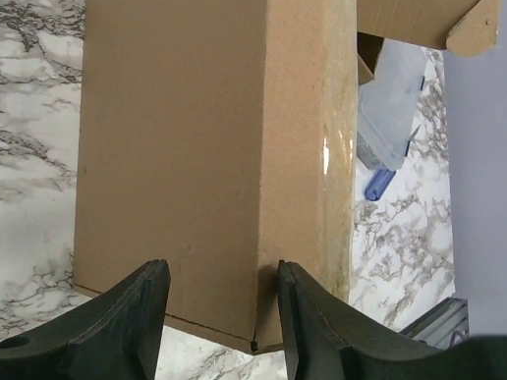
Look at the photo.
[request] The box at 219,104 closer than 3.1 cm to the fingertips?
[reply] No.
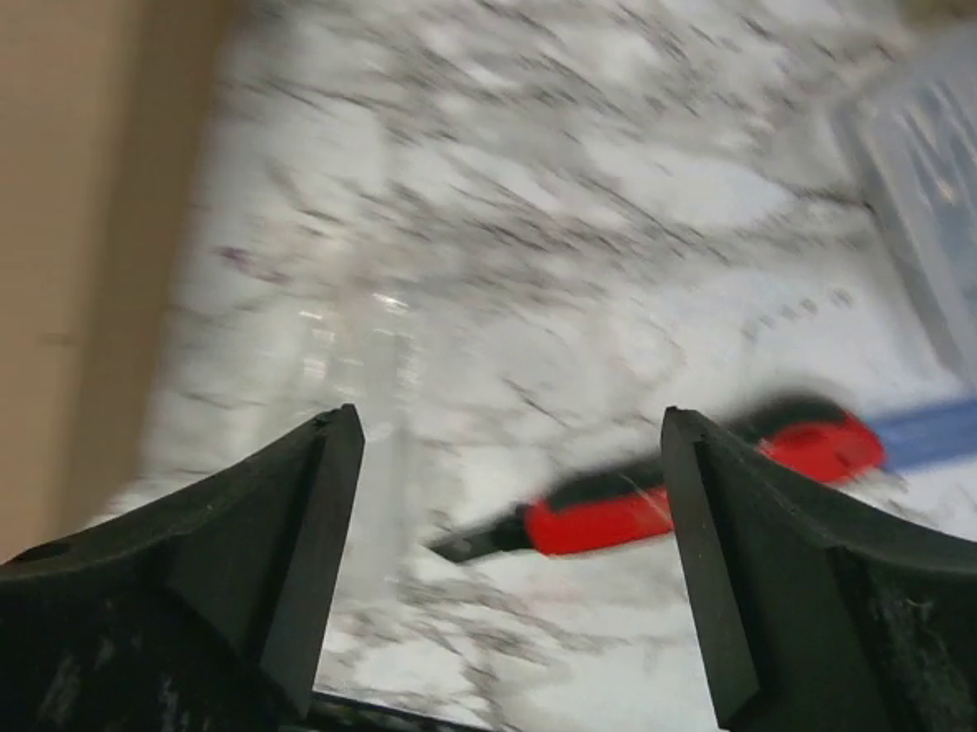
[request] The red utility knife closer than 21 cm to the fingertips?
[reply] Yes.
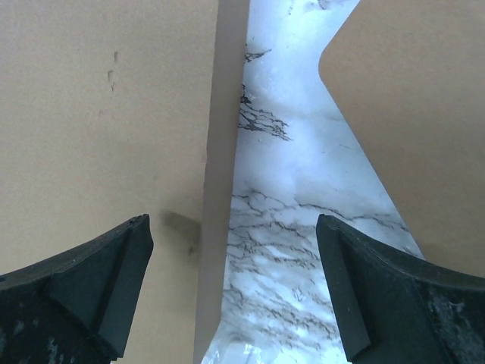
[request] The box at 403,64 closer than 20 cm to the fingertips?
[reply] Yes.
